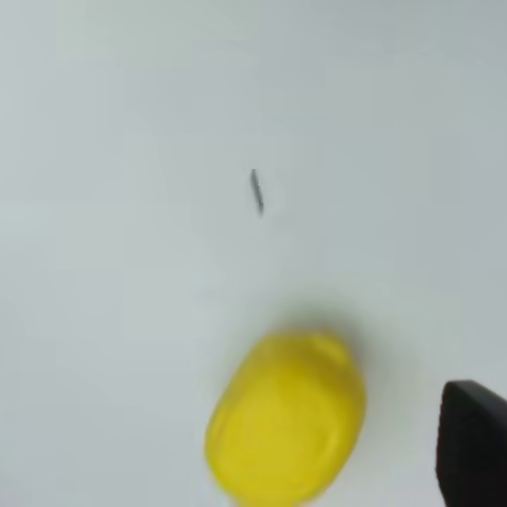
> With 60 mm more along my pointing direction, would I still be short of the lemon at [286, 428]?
Yep.
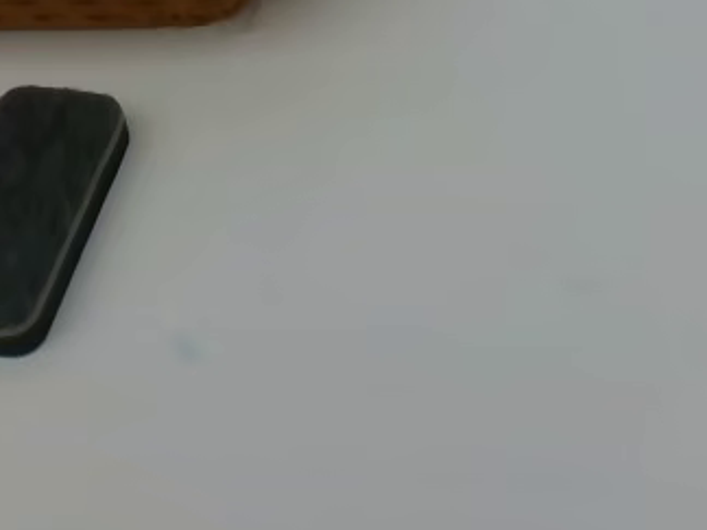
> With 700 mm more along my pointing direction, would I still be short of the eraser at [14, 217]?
Nope.
